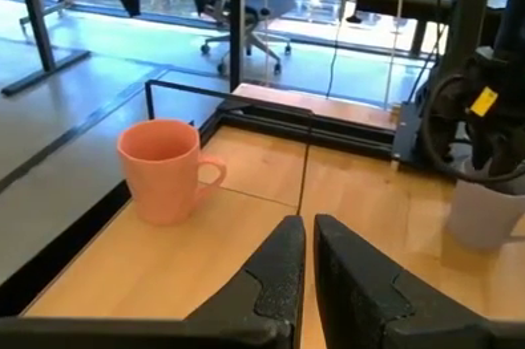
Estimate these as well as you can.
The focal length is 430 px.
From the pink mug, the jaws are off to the right as seen in the photo.
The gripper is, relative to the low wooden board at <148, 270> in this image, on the right.
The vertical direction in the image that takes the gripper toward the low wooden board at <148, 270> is down.
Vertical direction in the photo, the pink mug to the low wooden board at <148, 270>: down.
